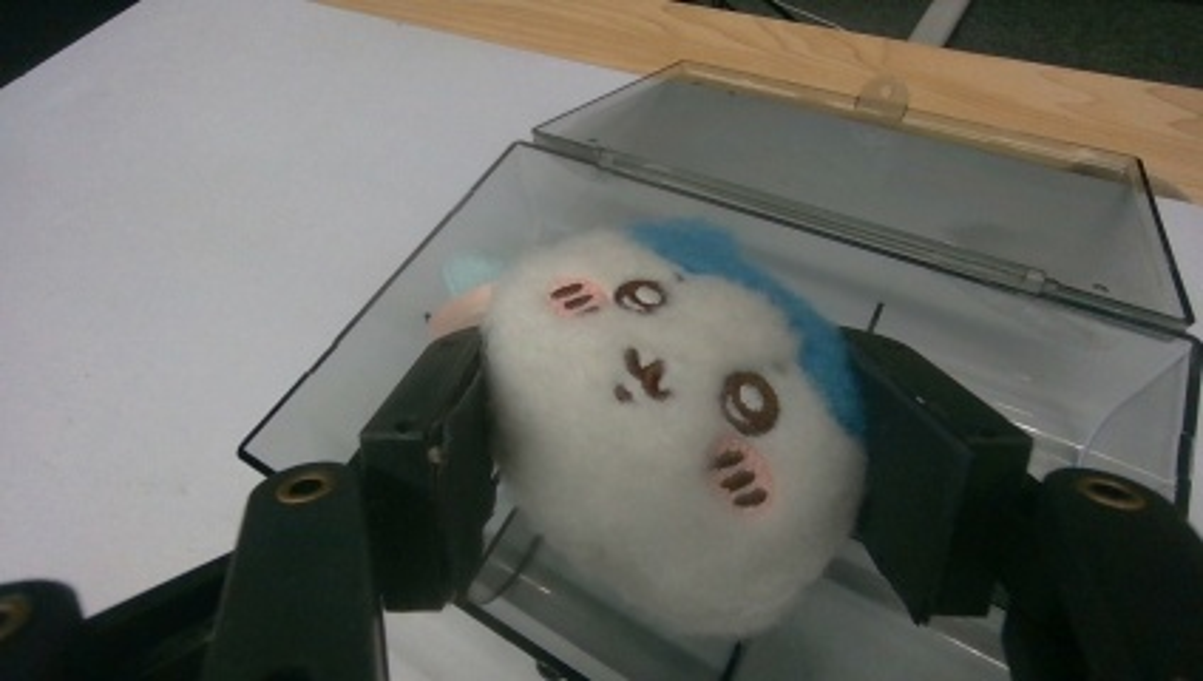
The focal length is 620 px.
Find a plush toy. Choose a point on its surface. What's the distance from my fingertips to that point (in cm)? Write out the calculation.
Where the fingertips would meet: pixel (649, 376), depth ≈ 11.2 cm
Plush toy: pixel (673, 390), depth ≈ 7.1 cm
Ahead = object depth − fingertip depth = 7.1 − 11.2 = -4.1 cm
Right of the fingertips ≈ 0.0 cm
Down from the fingertips ≈ -0.1 cm
Total distance = √(ahead² + right² + down²) = √((-4.1)² + 0.0² + (-0.1)²) = 4.1 cm
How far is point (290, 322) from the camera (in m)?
0.229
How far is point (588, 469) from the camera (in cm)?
7.2
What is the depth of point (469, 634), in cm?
16.0
